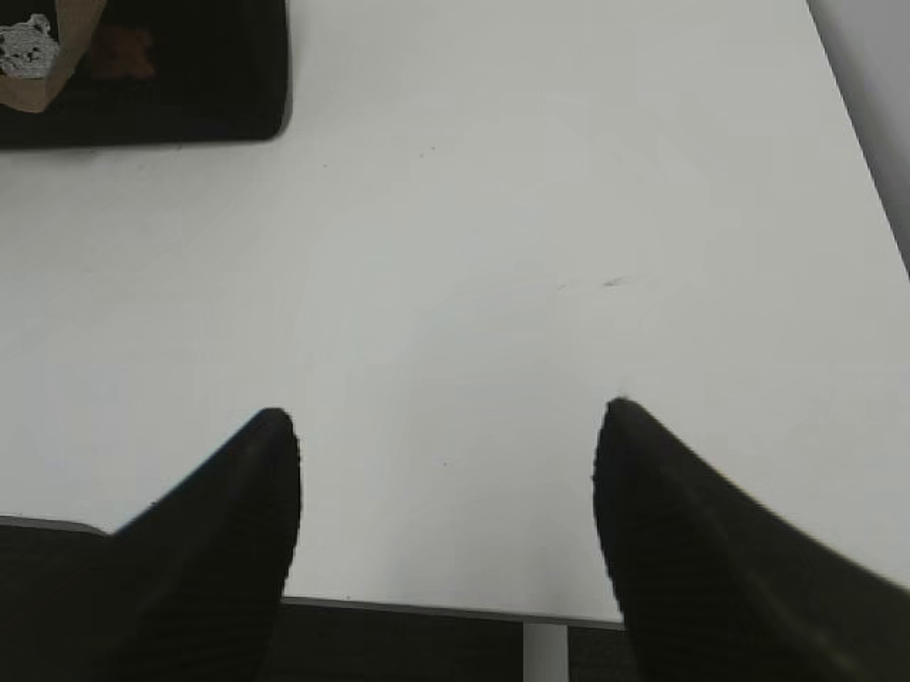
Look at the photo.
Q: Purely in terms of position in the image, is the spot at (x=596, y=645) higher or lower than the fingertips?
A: lower
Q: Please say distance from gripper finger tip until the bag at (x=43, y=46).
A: 39cm
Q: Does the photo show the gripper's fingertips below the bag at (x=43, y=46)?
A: yes
